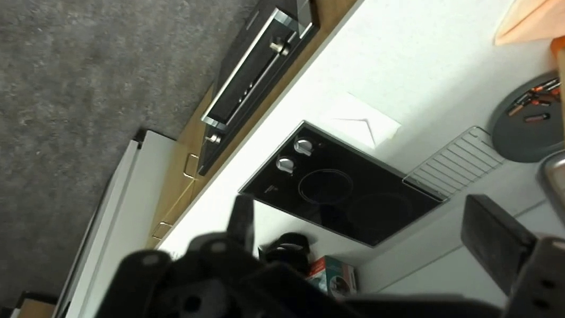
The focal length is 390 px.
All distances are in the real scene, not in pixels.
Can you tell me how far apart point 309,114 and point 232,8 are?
3.227 ft

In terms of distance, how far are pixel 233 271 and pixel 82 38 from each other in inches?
78.06

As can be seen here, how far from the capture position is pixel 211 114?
1279mm

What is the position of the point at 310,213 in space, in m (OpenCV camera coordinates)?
(0.082, 0.160, 1.136)

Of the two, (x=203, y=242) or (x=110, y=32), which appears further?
(x=110, y=32)

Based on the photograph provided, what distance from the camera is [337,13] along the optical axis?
832 millimetres

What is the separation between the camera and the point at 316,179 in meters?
1.023

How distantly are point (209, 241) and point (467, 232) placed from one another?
10.5 centimetres

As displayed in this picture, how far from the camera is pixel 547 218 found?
92.1 cm

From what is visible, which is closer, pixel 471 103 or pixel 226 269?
pixel 226 269

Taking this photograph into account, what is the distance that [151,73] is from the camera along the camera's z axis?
74.74 inches

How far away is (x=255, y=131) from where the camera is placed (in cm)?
91.4

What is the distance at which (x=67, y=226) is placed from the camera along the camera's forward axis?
286.3 centimetres

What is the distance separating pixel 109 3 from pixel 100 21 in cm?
10.6

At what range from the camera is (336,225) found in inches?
46.46

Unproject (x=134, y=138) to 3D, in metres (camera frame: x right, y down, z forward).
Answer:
(-0.841, -0.115, 2.207)

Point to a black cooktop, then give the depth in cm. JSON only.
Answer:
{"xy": [354, 178], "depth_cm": 102.1}

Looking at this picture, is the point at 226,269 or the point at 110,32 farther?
the point at 110,32
